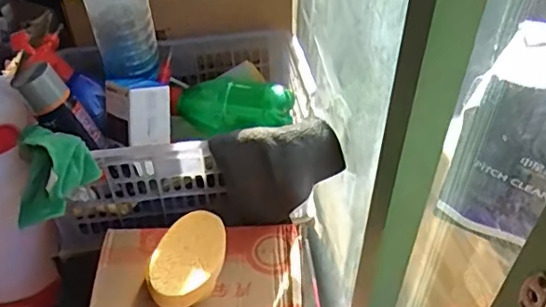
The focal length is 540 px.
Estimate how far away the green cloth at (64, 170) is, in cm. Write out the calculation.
Opposite edges: (33, 124), (33, 225)
True size ≈ 14.2 cm
Apparent size = 225 - 124 = 101 px
Depth = focal length × true size / apparent size = 540 × 14.2 / 101 = 75.9 cm
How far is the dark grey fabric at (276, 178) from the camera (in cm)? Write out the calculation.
Opposite edges: (215, 162), (345, 162)
True size ≈ 19.7 cm
Apparent size = 345 - 215 = 130 px
Depth = focal length × true size / apparent size = 540 × 19.7 / 130 = 81.8 cm
